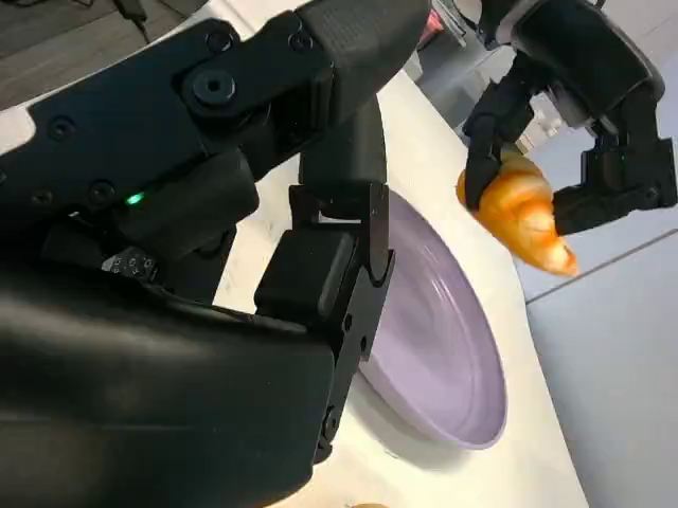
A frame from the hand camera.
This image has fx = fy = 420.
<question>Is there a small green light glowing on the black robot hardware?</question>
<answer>Yes, a small green light is glowing on it.</answer>
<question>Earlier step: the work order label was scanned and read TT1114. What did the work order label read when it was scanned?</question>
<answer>TT1114</answer>
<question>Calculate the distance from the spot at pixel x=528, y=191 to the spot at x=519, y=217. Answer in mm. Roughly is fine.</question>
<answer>16 millimeters</answer>
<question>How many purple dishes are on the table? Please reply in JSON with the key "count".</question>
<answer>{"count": 1}</answer>
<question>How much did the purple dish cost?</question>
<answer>Can't tell from the photo.</answer>
